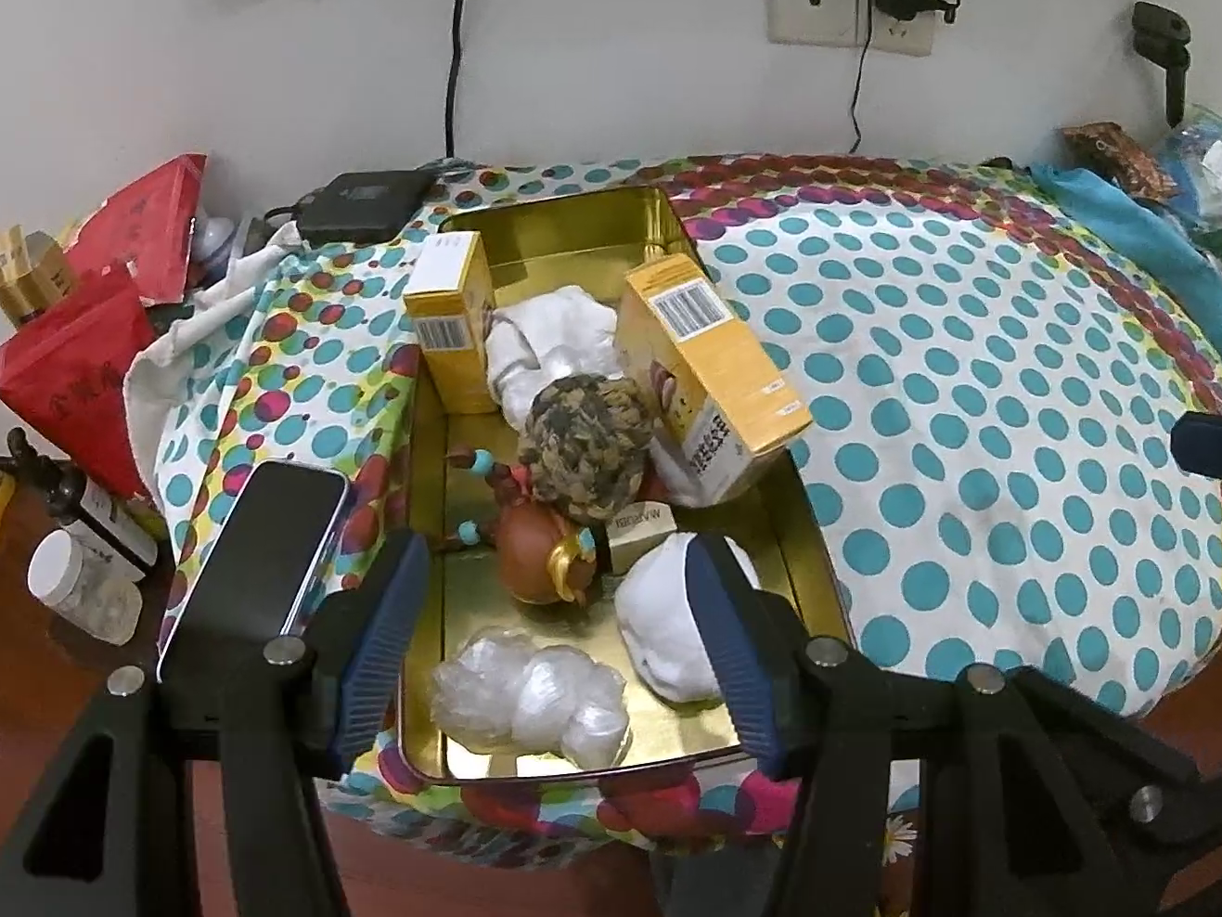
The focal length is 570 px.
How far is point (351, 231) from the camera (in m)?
0.467
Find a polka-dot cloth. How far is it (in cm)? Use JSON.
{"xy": [994, 375], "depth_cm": 28.4}
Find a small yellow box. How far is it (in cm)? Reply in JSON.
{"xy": [448, 295], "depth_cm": 25.5}
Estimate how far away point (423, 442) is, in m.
0.263
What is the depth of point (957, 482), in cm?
24.4
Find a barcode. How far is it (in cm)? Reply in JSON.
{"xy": [690, 308], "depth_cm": 20.9}
